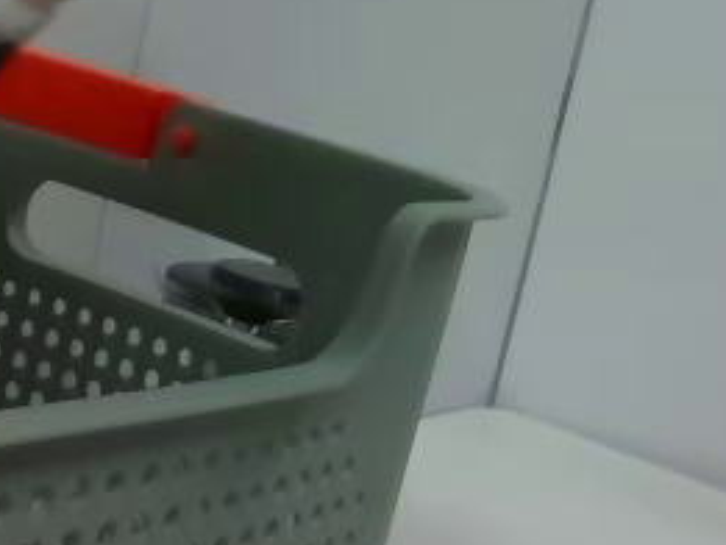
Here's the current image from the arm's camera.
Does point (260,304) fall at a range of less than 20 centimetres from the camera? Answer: no
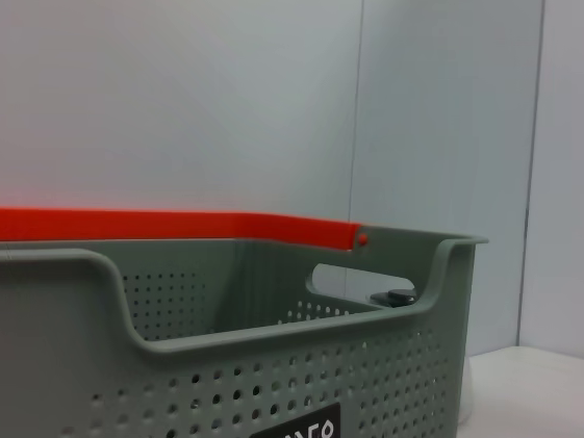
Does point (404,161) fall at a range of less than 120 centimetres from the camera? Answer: yes
